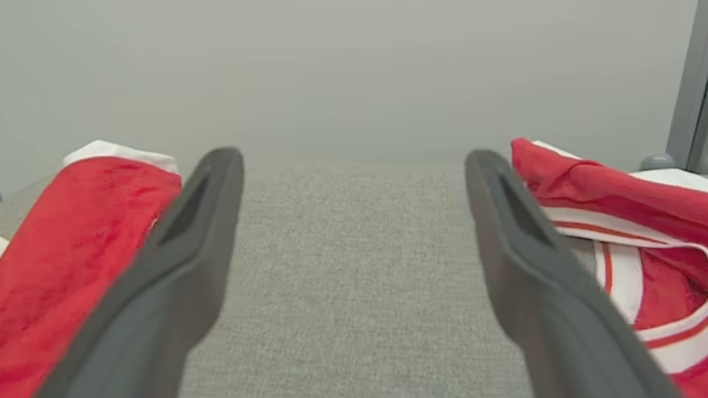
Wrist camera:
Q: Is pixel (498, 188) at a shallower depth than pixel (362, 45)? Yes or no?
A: Yes
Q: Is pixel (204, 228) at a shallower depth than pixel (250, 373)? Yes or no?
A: Yes
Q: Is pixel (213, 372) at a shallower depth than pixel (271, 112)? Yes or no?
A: Yes
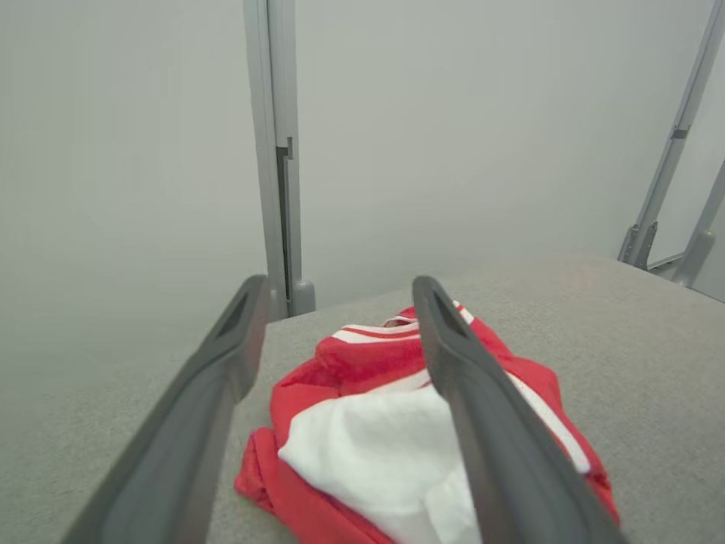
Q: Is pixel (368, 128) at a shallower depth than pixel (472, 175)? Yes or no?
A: Yes
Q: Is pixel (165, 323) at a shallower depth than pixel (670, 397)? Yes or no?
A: No
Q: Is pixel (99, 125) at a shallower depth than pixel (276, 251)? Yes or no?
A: Yes
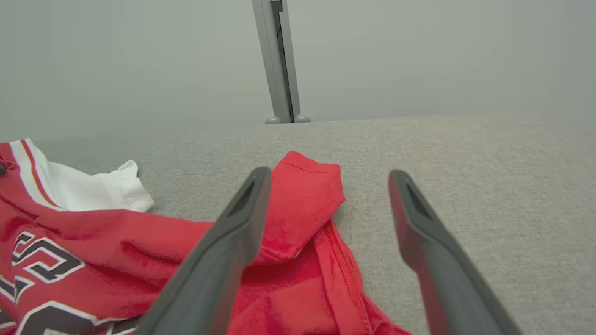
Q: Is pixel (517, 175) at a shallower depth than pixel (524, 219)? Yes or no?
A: No
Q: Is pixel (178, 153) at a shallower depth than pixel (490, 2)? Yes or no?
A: Yes
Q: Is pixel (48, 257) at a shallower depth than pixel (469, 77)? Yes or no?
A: Yes
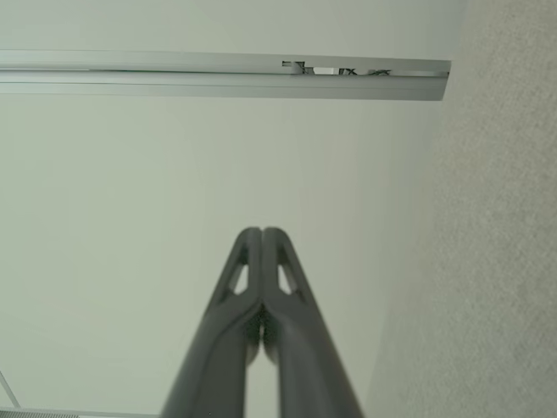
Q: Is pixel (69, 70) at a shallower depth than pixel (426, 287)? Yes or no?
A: No
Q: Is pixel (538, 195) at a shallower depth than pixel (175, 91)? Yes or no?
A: Yes
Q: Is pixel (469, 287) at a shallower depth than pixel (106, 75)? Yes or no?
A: Yes
